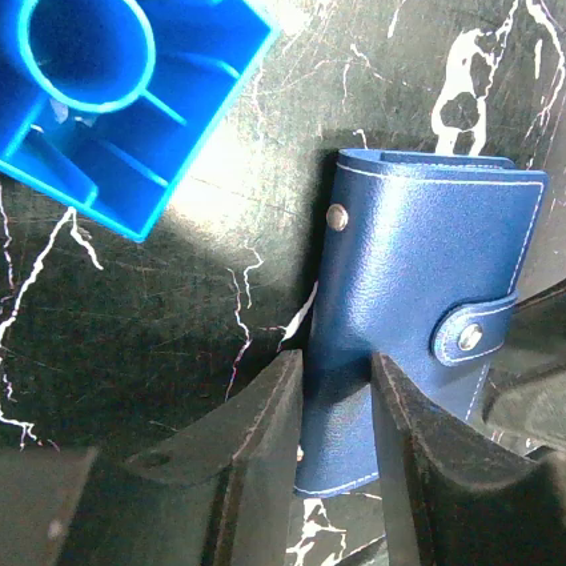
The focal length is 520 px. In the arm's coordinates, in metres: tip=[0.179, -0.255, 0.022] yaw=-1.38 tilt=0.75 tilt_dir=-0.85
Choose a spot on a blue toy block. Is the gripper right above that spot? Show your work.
Blue toy block: pixel (84, 91)
Spot straight below the gripper: (333, 364)
Offset right in the image ≈ -0.058 m
Offset up in the image ≈ 0.081 m
Image right, in the arm's axes = (cos(yaw), sin(yaw)) = (cos(-1.38), sin(-1.38)) = (0.190, -0.982)
Image up, in the arm's axes = (-sin(yaw), cos(yaw)) = (0.982, 0.190)
Move = offset right × image right + offset up × image up = -0.058 × (0.190, -0.982) + 0.081 × (0.982, 0.190) = (0.069, 0.072) m
Target = tip + move = (0.179, -0.255) + (0.069, 0.072) = (0.248, -0.183) m
Length of the move = √(0.069² + 0.072²) = 0.100 m
Lined up (within 0.02 m)? 0.100 ≥ 0.02, so no
